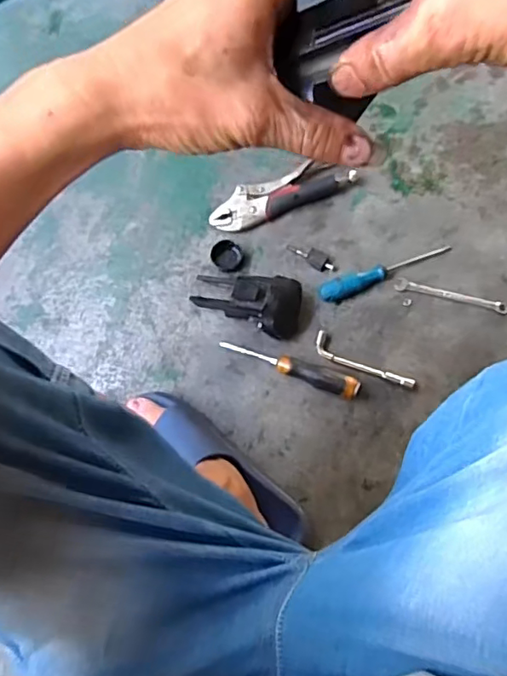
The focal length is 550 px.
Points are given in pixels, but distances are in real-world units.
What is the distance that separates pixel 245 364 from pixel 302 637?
439 mm

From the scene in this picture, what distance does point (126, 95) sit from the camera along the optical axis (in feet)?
0.82

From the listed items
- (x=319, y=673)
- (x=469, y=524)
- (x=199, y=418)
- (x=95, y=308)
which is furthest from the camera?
(x=95, y=308)

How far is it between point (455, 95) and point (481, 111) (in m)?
0.05

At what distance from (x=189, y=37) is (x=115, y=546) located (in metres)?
0.29

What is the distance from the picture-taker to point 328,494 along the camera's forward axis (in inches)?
27.07

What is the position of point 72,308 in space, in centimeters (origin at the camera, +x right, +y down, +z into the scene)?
(-25.5, -3.8, 81.4)

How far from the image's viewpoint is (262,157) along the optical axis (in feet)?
2.71

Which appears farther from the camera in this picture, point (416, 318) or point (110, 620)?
point (416, 318)

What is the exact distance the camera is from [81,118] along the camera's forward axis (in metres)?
0.25

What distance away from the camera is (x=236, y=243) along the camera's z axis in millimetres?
798

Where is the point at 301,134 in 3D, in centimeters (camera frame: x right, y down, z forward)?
(2.5, -9.7, 27.1)

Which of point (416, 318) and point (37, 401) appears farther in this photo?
point (416, 318)

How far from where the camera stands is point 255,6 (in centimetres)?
25.3

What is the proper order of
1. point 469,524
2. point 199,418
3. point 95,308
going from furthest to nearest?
1. point 95,308
2. point 199,418
3. point 469,524

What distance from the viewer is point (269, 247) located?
0.80 metres

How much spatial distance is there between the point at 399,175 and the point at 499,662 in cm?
67.1

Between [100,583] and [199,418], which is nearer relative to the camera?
[100,583]

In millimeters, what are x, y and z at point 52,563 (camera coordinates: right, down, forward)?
(-120, 138, 335)

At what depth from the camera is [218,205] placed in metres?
0.82

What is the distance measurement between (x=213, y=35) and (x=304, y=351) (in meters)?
0.52

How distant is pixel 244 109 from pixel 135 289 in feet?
1.87

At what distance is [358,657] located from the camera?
0.32 m
